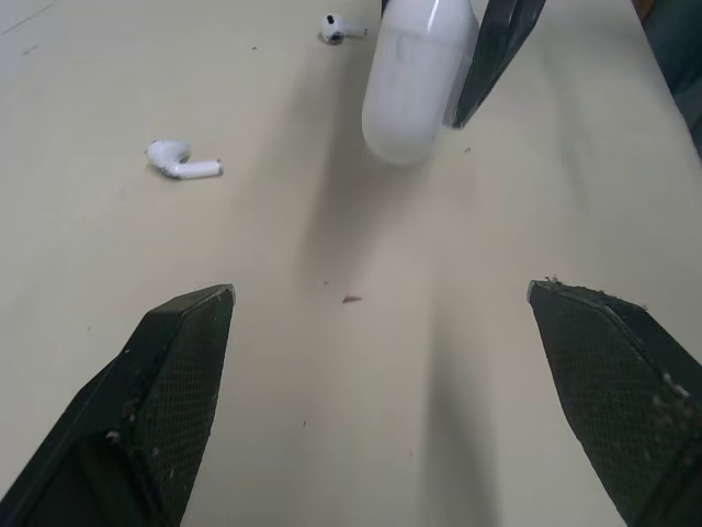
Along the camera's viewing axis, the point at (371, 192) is 164 mm out.
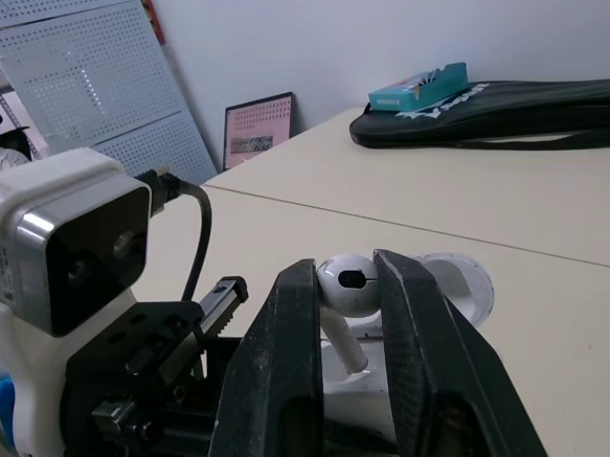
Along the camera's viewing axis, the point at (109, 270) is 122 mm out.
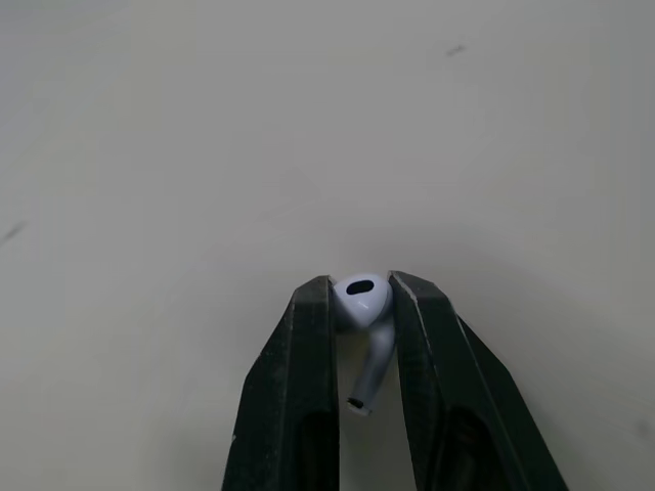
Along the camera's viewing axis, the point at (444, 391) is 61 mm out.
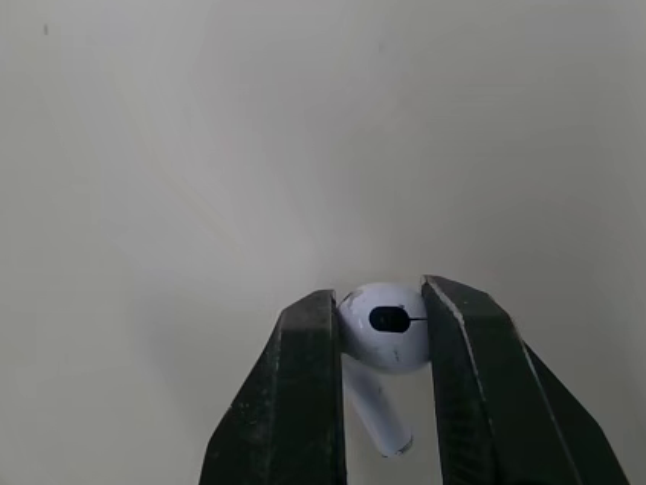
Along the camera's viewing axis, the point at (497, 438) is 63 mm out.
